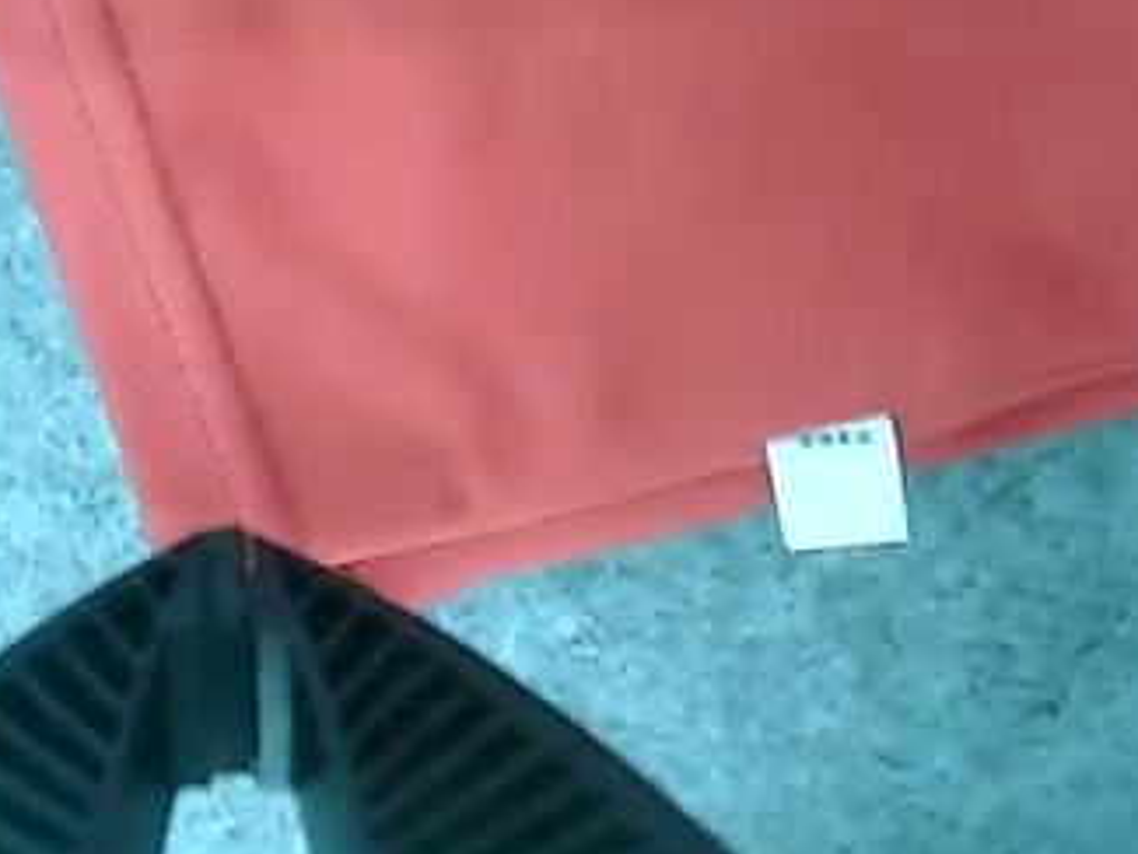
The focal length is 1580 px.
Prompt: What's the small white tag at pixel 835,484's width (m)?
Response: 0.015

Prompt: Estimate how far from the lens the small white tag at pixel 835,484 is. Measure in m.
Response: 0.194

